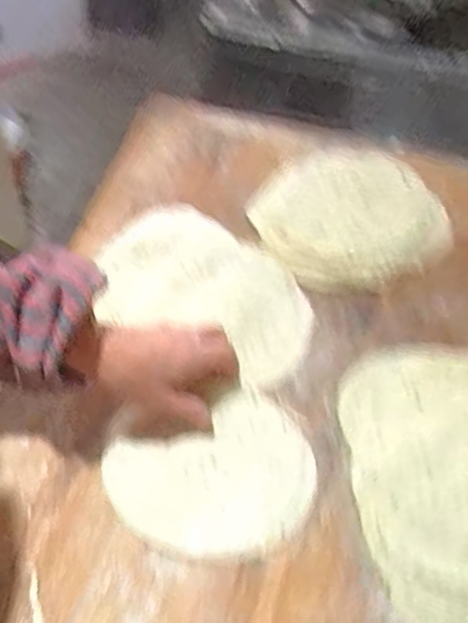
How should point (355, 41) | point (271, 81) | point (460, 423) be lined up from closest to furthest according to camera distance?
point (460, 423) < point (355, 41) < point (271, 81)

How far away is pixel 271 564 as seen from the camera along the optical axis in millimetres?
387

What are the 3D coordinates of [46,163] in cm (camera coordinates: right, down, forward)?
(-72.6, -53.8, 209.9)

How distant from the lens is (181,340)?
0.420 metres

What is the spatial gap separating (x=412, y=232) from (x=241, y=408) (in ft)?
0.849

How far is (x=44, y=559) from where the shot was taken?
1.204 ft

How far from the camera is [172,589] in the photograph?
0.366m

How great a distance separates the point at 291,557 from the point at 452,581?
0.117m

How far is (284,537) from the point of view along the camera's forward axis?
1.315 feet

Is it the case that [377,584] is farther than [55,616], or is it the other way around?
[377,584]

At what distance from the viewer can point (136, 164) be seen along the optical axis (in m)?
0.656

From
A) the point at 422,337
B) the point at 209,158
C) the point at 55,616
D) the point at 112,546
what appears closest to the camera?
the point at 55,616

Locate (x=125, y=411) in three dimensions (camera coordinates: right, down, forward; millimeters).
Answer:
(-95, 88, 445)

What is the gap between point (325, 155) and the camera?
0.679 meters

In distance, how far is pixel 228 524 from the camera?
0.399 m

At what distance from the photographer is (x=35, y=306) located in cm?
35.4

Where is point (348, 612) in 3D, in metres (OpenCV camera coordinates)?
(0.089, 0.229, 0.377)

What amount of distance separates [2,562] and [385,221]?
1.619ft

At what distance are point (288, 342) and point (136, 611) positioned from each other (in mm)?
284

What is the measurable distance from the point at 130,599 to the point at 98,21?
2.613 meters

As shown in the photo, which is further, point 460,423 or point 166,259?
point 166,259

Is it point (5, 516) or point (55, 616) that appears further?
point (5, 516)

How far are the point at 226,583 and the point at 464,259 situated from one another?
1.298 feet
